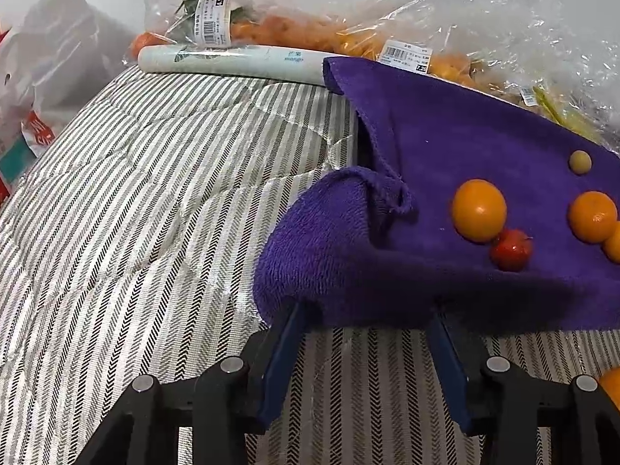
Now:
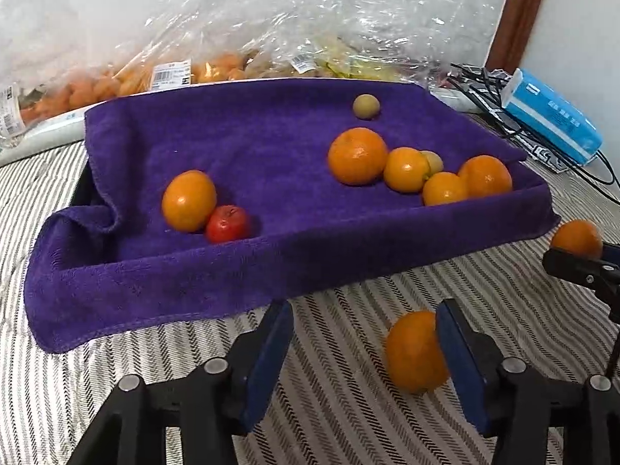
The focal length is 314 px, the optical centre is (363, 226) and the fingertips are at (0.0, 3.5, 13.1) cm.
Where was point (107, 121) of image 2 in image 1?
[361, 80]
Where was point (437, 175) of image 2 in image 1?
out of view
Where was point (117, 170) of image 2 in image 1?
[388, 142]
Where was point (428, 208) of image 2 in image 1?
out of view
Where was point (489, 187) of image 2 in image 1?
out of view
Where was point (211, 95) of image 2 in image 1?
[460, 97]
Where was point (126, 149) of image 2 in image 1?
[389, 121]
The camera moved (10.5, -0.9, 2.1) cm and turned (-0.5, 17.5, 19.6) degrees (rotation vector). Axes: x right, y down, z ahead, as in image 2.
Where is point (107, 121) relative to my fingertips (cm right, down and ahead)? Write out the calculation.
Same point in image 1: (361, 80)
Lens distortion: too large to triangulate
Depth by eye ≈ 17.6 cm
Right of the camera ≈ -20.4 cm
Down from the camera ≈ -8.3 cm
From the fingertips = (right, down, depth) − fingertips = (-20.4, -8.3, 17.6) − (0.0, 3.5, 13.1) = (-20.4, -11.8, 4.5) cm
Between the fingers? no
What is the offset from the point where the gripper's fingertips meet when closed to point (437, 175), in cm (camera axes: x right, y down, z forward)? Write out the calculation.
Same point in image 1: out of view, so can't triangulate
Depth by eye ≈ 21.0 cm
Right of the camera ≈ 5.1 cm
Down from the camera ≈ -3.5 cm
From the fingertips = (right, down, depth) − fingertips = (5.1, -3.5, 21.0) − (0.0, 3.5, 13.1) = (5.1, -7.0, 7.9) cm
Between the fingers? no
